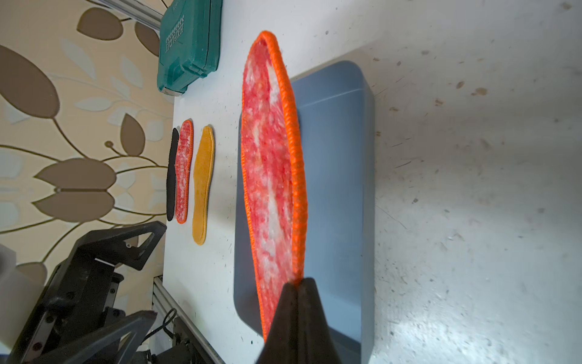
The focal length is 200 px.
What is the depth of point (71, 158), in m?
0.512
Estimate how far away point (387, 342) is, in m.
0.181
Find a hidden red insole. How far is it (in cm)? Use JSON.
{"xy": [186, 130], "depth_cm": 49.3}
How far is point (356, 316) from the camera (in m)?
0.197
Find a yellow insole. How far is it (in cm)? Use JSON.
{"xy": [205, 156], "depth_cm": 42.3}
